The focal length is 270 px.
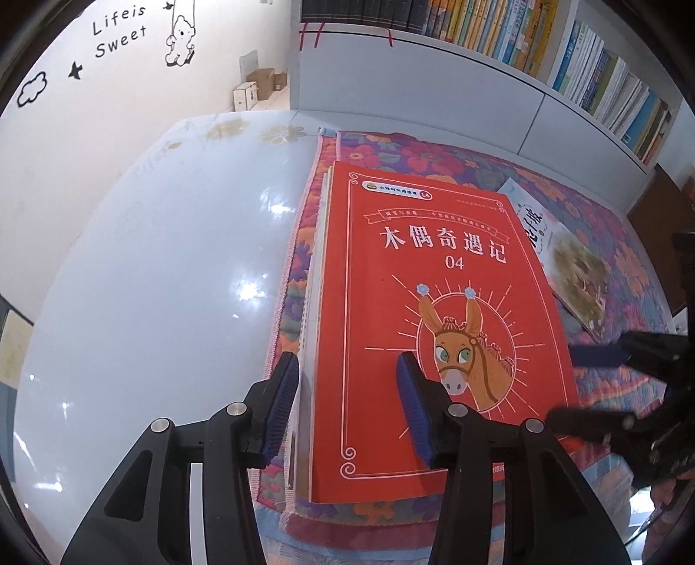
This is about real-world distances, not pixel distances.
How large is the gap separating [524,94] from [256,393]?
2.020 ft

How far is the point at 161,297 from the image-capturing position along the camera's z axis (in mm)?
201

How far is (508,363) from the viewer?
125 millimetres

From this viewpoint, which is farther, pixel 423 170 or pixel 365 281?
pixel 423 170

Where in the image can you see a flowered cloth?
[608,244]

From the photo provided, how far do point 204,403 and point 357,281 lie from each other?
139 mm

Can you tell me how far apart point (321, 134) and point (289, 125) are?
0.259 ft

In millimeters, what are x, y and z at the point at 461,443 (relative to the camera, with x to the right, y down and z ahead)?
(33, 43, 60)

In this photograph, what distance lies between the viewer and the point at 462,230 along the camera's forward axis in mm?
175

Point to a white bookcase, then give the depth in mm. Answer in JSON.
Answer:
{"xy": [435, 83], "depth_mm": 357}

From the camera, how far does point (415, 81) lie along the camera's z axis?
1.183 ft

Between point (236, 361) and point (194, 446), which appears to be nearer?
point (194, 446)

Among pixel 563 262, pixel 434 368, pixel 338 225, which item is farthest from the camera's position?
pixel 563 262

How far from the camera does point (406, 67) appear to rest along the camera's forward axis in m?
0.339

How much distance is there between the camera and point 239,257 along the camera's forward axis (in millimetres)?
230

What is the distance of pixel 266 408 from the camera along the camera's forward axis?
0.257 feet

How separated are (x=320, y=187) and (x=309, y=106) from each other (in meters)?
0.283

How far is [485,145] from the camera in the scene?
0.428 meters

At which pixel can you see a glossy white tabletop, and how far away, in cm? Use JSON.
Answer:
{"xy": [165, 270], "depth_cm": 21.6}

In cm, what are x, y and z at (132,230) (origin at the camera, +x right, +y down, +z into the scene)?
(-25.9, -7.2, 24.3)
